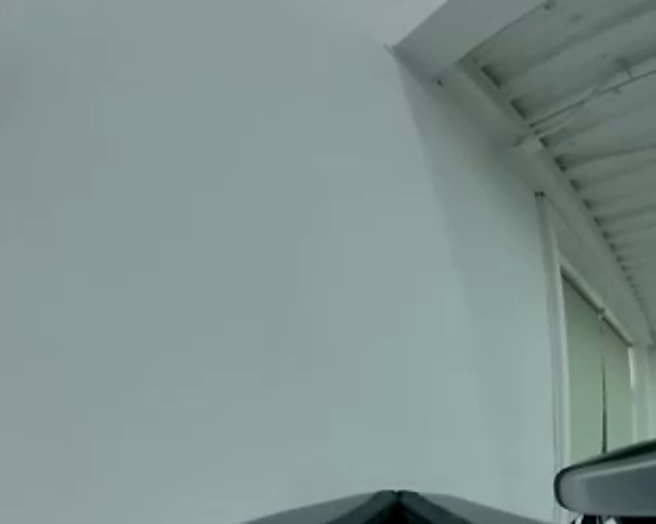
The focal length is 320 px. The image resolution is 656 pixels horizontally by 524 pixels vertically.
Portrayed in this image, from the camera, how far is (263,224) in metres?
0.616

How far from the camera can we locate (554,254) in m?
1.402

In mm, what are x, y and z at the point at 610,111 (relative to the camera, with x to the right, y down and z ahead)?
(1333, -848, 1218)

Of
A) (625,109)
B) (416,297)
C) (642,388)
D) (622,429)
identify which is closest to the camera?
(416,297)

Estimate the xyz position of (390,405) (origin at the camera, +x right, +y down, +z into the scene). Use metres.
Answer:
(0.128, 0.306, 0.629)

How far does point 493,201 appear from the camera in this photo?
1.179 meters

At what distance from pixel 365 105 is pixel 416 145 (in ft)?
0.666

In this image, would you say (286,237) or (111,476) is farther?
(286,237)

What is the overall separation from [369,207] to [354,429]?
504 mm

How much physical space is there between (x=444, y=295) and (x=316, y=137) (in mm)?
514

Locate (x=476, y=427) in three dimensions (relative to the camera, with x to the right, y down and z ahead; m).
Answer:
(0.407, 0.456, 0.751)

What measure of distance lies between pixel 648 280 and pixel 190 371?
370.8 cm

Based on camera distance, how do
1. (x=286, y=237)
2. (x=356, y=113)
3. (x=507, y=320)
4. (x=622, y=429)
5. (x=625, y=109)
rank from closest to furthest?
1. (x=286, y=237)
2. (x=356, y=113)
3. (x=507, y=320)
4. (x=625, y=109)
5. (x=622, y=429)

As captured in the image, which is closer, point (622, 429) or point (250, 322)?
point (250, 322)

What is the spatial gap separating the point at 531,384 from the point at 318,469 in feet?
3.051

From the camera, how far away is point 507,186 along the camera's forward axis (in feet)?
4.319

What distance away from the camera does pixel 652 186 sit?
1430 mm

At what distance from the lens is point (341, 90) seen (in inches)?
33.92

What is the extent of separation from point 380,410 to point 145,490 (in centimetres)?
45.0

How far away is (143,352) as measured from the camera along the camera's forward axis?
1.463 ft

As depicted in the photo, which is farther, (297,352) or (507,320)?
(507,320)

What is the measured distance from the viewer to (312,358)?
1.892ft

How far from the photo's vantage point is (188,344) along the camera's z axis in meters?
0.482
